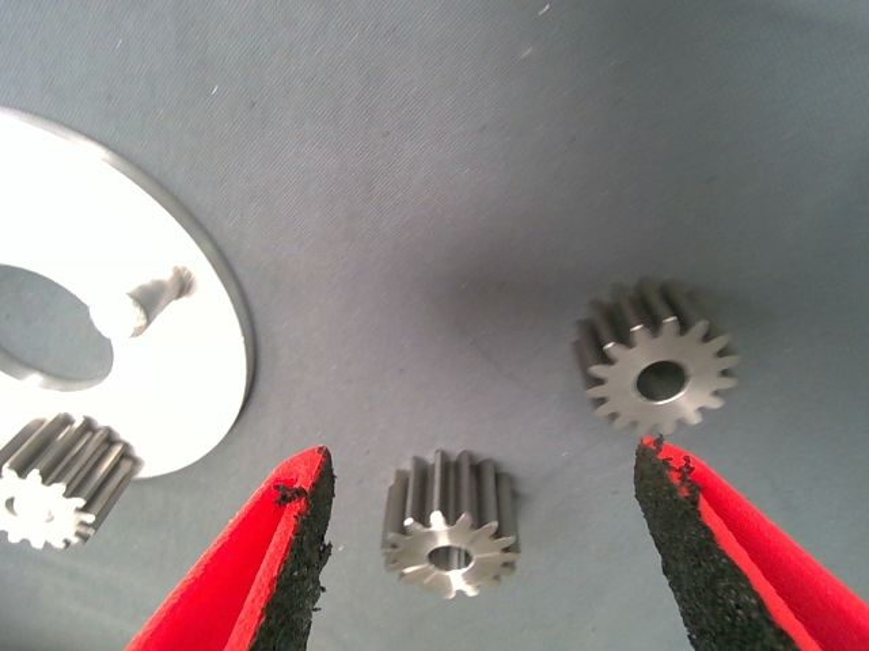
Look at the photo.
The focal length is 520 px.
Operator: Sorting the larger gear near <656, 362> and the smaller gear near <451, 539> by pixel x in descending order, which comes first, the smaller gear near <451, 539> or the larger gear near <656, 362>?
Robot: the larger gear
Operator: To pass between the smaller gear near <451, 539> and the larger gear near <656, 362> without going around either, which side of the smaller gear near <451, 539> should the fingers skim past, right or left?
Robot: right
